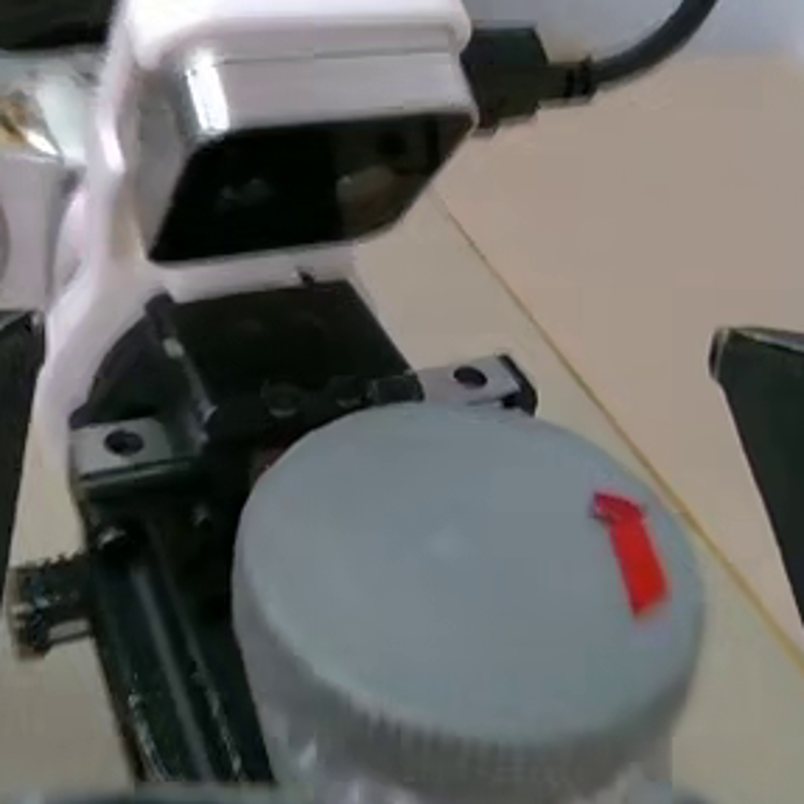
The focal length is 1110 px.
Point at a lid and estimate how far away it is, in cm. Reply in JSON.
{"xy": [458, 584], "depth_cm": 10.3}
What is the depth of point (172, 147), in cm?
13.8
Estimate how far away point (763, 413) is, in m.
0.096
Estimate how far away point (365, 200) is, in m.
0.161
